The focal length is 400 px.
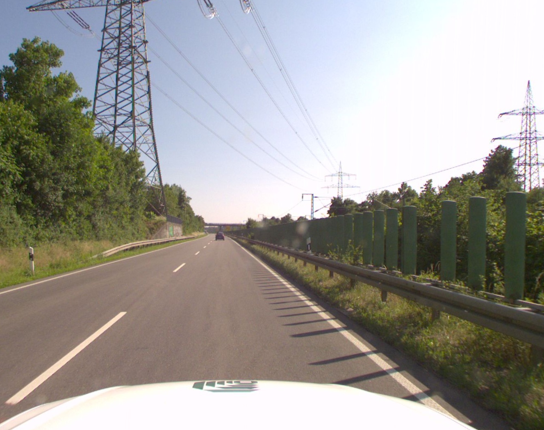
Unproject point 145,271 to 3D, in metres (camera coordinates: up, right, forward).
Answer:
(-2.20, -5.06, 15.07)

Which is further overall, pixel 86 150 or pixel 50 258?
pixel 86 150

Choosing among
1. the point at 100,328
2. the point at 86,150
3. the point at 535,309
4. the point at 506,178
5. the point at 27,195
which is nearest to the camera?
the point at 535,309

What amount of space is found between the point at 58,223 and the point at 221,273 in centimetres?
1439

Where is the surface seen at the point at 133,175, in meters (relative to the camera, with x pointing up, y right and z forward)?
(4.70, -17.17, 46.72)

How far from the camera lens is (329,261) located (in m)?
11.1

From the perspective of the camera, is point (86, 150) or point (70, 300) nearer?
point (70, 300)

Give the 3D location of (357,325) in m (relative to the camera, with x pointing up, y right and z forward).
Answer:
(-1.80, 1.33, 6.67)

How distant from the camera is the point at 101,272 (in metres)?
14.7

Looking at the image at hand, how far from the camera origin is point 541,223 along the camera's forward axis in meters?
8.40

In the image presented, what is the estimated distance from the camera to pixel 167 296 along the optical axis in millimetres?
9184

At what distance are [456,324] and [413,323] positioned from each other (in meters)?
0.59

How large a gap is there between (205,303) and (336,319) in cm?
292

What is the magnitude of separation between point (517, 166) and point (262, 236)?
45.0m

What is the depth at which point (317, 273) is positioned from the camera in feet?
44.1

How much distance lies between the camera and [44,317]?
6702 millimetres

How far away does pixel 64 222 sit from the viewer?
932 inches

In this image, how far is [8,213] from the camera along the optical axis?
17.9m

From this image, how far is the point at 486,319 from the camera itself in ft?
15.5

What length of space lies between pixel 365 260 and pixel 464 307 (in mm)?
4257

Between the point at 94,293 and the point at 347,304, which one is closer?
the point at 347,304

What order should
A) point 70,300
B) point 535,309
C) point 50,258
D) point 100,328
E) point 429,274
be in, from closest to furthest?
point 535,309 → point 100,328 → point 429,274 → point 70,300 → point 50,258

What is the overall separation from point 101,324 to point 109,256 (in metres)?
16.8
